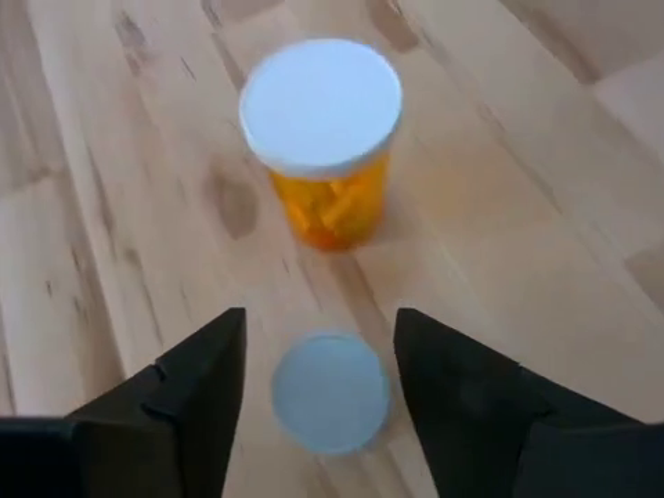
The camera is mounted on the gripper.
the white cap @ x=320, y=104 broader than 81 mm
no
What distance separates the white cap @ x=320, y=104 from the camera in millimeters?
123 mm
